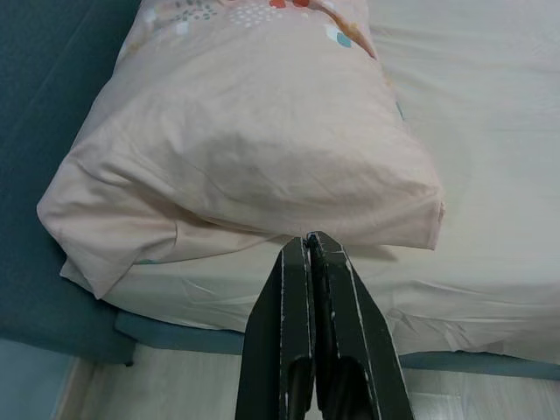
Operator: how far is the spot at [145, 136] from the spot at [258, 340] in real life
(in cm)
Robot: They're about 29.6 cm apart.
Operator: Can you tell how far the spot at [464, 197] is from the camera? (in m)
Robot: Roughly 0.406 m.
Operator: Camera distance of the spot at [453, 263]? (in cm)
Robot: Looks like 37.2 cm.
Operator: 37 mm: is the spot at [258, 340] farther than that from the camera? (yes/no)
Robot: yes
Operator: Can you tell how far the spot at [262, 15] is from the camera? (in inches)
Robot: Roughly 16.8 in.
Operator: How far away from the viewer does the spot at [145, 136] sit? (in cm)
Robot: Maybe 32.5 cm.
